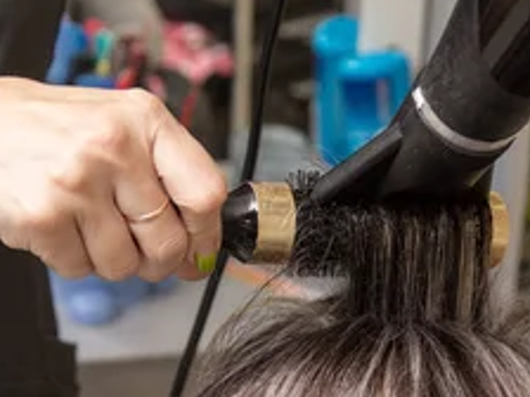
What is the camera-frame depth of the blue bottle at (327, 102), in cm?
150.4
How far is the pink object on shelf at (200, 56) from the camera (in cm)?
181.1
